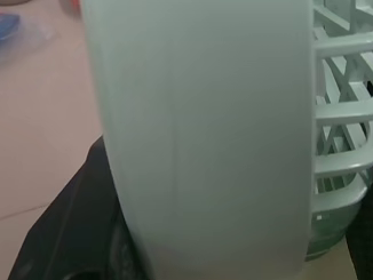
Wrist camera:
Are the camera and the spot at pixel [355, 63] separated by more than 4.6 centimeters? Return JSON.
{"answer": true}
